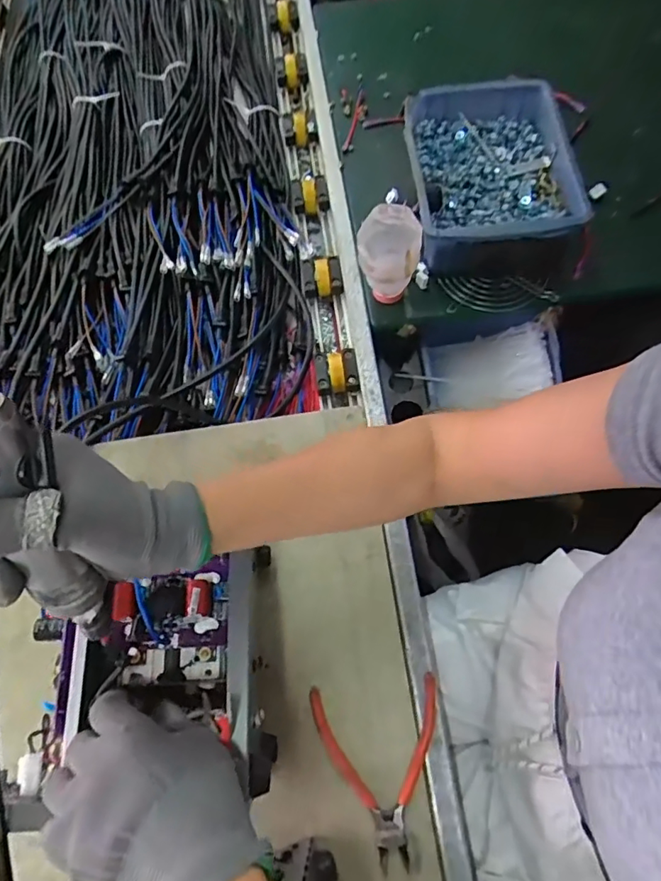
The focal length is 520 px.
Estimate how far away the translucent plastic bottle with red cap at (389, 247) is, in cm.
58.4
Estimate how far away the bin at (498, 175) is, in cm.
63.6
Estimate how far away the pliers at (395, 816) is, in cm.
45.3
